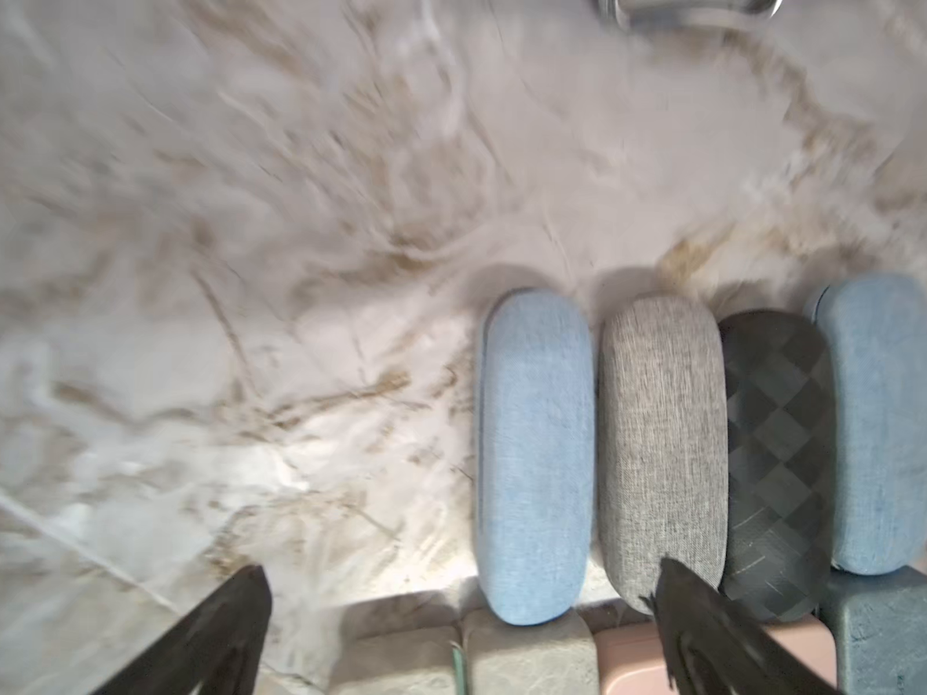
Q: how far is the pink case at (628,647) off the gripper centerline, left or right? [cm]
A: Close to 9.3 cm right.
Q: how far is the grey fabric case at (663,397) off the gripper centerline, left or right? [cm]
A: Close to 10.0 cm right.
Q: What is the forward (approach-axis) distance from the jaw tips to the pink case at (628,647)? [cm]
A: I'd say 6.4 cm.
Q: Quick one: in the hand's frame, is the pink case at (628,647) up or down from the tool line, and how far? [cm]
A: You'd move 14.3 cm down.
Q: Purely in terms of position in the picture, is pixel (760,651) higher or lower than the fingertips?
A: In the picture, pixel (760,651) appears lower than the fingertips.
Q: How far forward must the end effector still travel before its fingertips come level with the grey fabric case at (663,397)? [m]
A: 0.102 m or so.
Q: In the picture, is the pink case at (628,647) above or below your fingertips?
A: In the picture, the pink case at (628,647) is below the fingertips.
